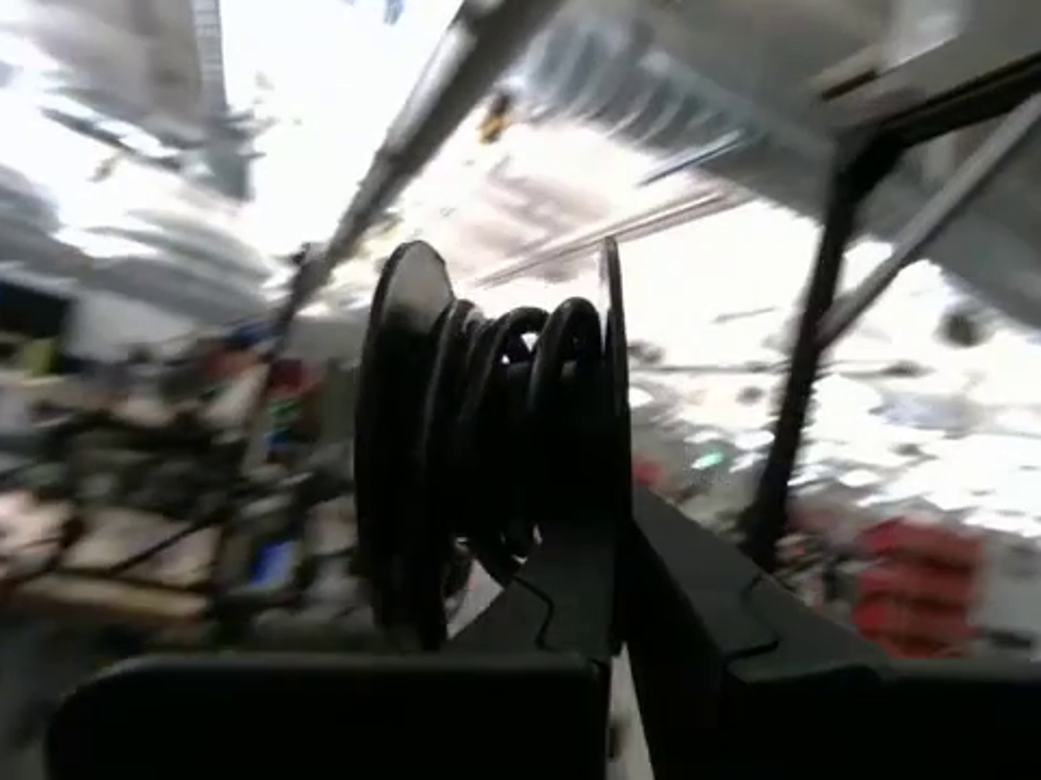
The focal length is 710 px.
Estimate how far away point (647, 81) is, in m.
2.56
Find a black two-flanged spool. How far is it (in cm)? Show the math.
Pixel: (493, 412)
Opposite edges: (356, 447), (627, 444)
Size in pixels = √((627 - 356)² + (447 - 444)²) = 271 px
Physical size ≈ 4.3 cm
Distance = focal length · physical size / size in pixels = 710 · 4.3 / 271 = 11.3 cm
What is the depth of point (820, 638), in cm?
6.0
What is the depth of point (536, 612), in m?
0.07
